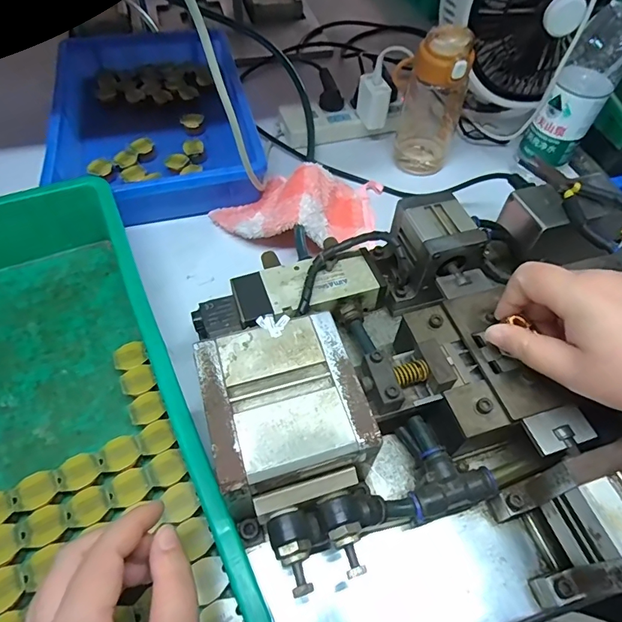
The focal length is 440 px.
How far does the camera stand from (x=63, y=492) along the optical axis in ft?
1.071

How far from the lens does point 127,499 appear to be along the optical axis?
32.3cm

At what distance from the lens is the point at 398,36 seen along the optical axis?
783 mm

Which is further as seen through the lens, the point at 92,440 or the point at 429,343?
the point at 92,440

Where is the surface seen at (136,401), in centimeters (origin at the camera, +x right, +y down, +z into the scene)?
(-14.6, 7.6, 36.6)

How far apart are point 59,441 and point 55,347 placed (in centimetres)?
9.5

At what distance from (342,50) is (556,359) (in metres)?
0.683

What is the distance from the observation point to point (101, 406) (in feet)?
1.263

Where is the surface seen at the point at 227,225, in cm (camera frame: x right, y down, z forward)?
(-9.8, -10.1, 51.1)

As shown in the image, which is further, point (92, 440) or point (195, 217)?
point (195, 217)

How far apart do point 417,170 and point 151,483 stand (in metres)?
0.497

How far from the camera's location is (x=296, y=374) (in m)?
0.262

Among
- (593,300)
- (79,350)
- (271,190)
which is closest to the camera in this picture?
(593,300)

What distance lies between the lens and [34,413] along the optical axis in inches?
14.89

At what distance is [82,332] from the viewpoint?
423mm

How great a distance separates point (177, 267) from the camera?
48.5 centimetres

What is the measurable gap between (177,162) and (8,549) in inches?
17.17

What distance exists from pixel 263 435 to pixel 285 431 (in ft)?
0.039

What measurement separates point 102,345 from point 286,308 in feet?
0.622

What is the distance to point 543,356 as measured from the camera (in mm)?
264

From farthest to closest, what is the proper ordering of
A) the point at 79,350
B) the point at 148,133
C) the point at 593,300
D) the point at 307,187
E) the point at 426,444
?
1. the point at 148,133
2. the point at 307,187
3. the point at 79,350
4. the point at 426,444
5. the point at 593,300

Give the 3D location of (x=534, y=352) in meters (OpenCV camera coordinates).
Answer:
(0.138, 0.025, 0.269)
